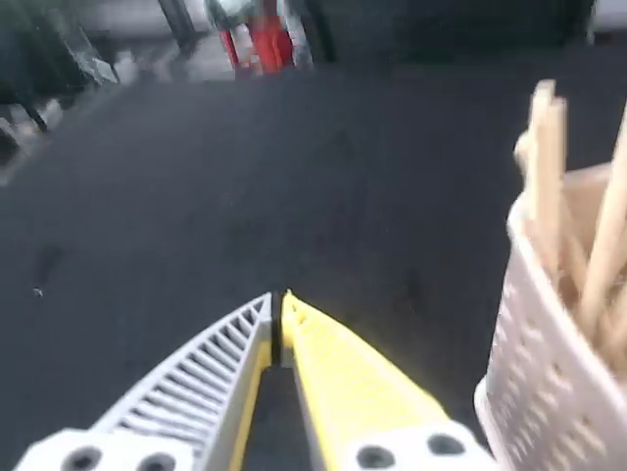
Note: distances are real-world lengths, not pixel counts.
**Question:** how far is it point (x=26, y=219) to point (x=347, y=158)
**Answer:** 32.0 centimetres

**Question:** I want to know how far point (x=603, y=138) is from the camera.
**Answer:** 33.5 centimetres

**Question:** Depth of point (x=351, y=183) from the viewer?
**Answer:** 36.9 centimetres

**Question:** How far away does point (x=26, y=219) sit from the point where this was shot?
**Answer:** 44.1 centimetres

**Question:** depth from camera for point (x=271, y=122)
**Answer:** 44.5 centimetres

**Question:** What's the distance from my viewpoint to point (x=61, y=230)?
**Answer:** 41.9 centimetres

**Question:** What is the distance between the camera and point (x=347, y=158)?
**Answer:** 38.8 centimetres

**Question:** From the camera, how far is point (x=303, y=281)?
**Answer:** 32.0 centimetres

